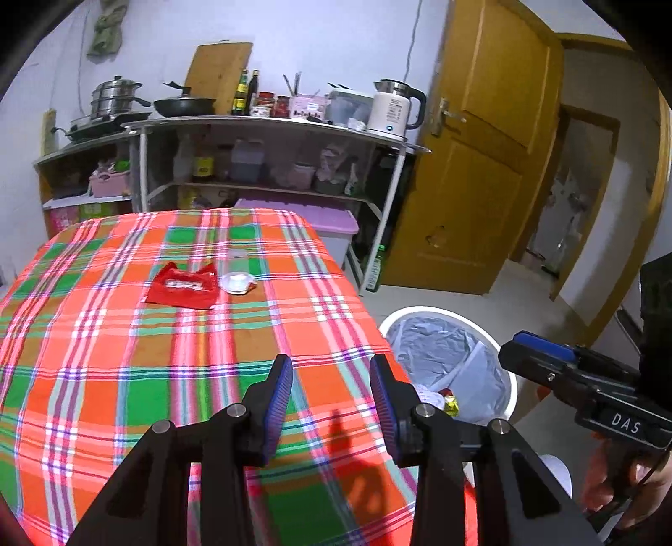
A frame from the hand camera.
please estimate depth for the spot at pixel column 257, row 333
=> I'd estimate 25.4 centimetres.
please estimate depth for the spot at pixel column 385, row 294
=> I'd estimate 129.6 centimetres.
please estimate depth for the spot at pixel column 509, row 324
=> I'd estimate 133.2 centimetres.
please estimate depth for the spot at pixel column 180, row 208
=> I'd estimate 116.0 centimetres.
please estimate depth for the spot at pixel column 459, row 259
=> I'd estimate 132.2 centimetres.
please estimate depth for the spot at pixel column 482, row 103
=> I'd estimate 78.9 centimetres.
